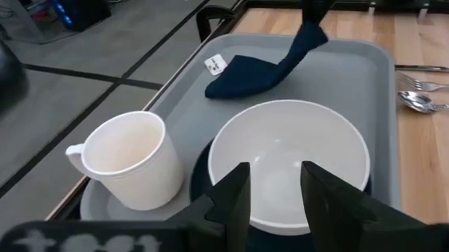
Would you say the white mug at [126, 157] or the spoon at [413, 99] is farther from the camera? the spoon
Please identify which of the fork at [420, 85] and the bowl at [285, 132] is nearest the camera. the bowl
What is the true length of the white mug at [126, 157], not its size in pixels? about 11.2 cm
